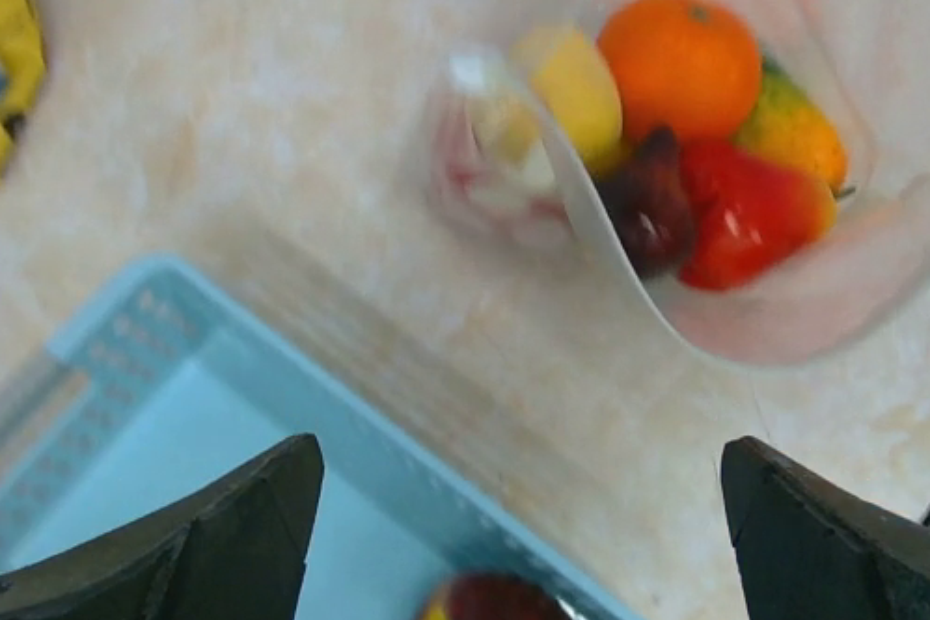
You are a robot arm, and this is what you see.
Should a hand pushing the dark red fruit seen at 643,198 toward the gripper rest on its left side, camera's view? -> no
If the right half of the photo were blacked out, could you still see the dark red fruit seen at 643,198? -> no
